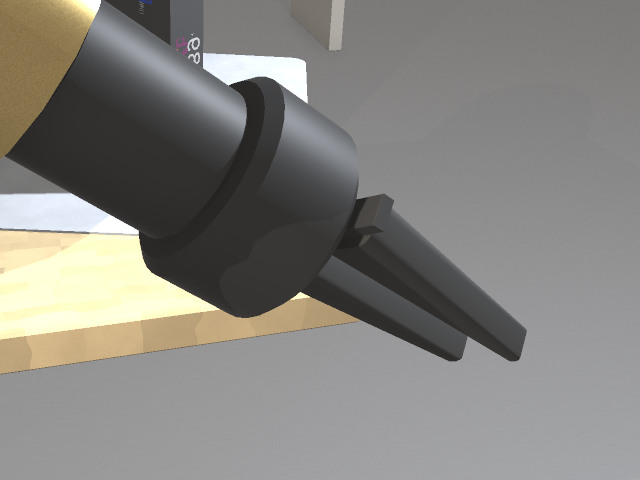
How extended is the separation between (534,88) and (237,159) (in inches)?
100.51

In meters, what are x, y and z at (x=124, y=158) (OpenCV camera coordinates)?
(-0.063, -0.026, 0.313)

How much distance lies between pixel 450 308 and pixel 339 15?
2607 mm

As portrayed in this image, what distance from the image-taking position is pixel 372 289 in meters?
0.421

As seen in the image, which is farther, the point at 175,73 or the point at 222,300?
the point at 222,300

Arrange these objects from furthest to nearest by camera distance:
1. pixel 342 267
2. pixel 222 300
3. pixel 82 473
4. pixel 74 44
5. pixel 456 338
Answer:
pixel 82 473 > pixel 456 338 > pixel 342 267 > pixel 222 300 > pixel 74 44

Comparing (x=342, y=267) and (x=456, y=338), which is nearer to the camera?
(x=342, y=267)

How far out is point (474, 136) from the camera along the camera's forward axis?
95.92 inches

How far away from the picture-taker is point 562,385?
1558 millimetres

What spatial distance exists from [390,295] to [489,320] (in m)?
0.047

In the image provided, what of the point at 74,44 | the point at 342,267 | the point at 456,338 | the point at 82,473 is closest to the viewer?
the point at 74,44

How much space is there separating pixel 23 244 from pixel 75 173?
1.194 ft

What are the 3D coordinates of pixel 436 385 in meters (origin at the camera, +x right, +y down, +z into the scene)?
(0.183, 0.228, 1.537)

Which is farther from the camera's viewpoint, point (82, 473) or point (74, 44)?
point (82, 473)

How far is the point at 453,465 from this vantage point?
1.378 meters

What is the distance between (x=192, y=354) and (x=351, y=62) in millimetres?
1511

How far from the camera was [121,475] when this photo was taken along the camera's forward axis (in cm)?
132.0

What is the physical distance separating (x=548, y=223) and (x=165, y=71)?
5.931ft

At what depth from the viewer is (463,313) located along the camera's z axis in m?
0.390

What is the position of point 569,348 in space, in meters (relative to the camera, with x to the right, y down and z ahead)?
(0.420, 0.183, 1.649)

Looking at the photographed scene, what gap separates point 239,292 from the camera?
0.345 m

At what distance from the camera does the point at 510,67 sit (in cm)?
292.2

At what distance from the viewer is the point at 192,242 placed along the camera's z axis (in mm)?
331
